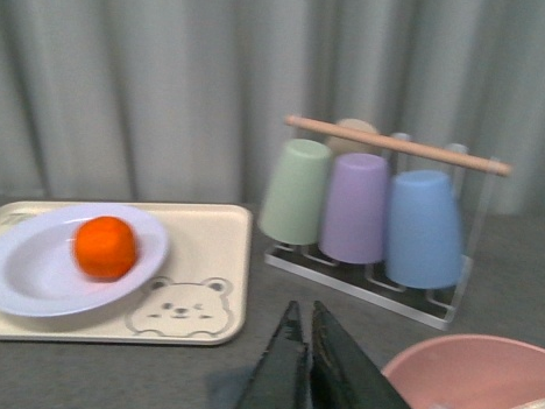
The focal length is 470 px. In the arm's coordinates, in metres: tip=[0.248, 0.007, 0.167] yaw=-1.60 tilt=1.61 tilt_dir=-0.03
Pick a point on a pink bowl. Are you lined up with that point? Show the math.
Pink bowl: at (459, 380)
Spot straight below the gripper: below the picture
Gap right in the picture ≈ 0.152 m
Gap up in the picture ≈ 0.192 m
Picture right, in the arm's axes = (cos(yaw), sin(yaw)) = (cos(-1.60), sin(-1.60)) = (-0.029, -1.000)
Picture up, in the arm's axes = (-sin(yaw), cos(yaw)) = (1.000, -0.029)
Move = gap right × picture right + gap up × picture up = 0.152 × (-0.029, -1.000) + 0.192 × (1.000, -0.029) = (0.188, -0.158) m
Goal = tip + move = (0.248, 0.007) + (0.188, -0.158) = (0.436, -0.151) m
Length of the move = √(0.188² + (-0.158)²) = 0.246 m
Lined up (within 0.02 m)? 0.246 ≥ 0.02, so no
